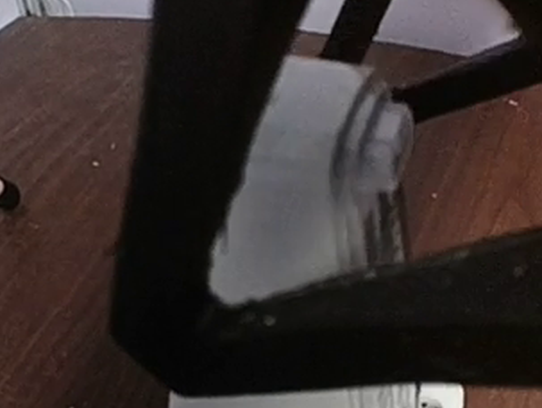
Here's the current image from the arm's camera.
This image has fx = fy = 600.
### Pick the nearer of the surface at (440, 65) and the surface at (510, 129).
The surface at (510, 129)

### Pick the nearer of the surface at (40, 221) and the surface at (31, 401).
The surface at (31, 401)

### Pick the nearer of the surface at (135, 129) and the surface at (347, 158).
The surface at (347, 158)

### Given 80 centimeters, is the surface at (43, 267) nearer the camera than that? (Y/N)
Y

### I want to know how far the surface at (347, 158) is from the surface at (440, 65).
About 45.3 centimeters

